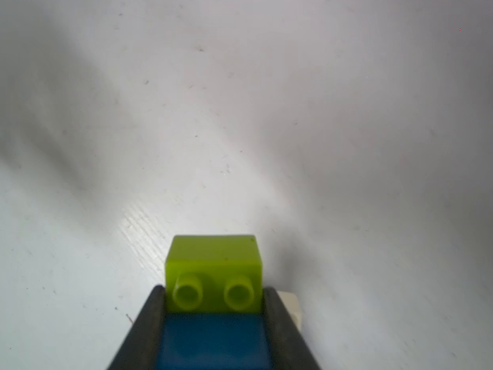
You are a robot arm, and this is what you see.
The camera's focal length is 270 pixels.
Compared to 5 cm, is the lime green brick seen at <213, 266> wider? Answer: no
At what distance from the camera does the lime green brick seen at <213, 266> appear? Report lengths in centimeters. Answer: Seen from the camera, the lime green brick seen at <213, 266> lies at a depth of 8.5 cm.
